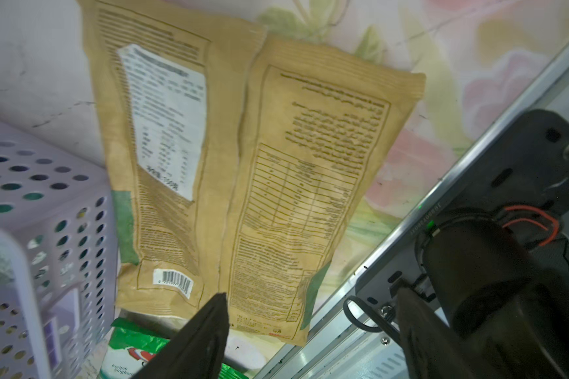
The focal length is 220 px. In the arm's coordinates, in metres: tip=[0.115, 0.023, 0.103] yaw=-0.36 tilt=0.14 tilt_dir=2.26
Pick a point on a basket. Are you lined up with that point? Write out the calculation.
Basket: at (57, 220)
Spot straight below the gripper: (323, 218)
Offset right in the picture ~ -0.187 m
Offset up in the picture ~ -0.001 m
Picture right, in the arm's axes = (cos(yaw), sin(yaw)) = (cos(-0.36), sin(-0.36)) = (0.936, -0.352)
Picture up, in the arm's axes = (-sin(yaw), cos(yaw)) = (0.352, 0.936)
Move = offset right * picture right + offset up * picture up = -0.187 * (0.936, -0.352) + (-0.001) * (0.352, 0.936) = (-0.175, 0.065) m
New position = tip + move = (0.115, 0.023) + (-0.175, 0.065) = (-0.060, 0.088) m
Length of the move = sqrt((-0.175)**2 + 0.065**2) = 0.187 m
Lined up (within 0.02 m)? 0.187 >= 0.02, so no
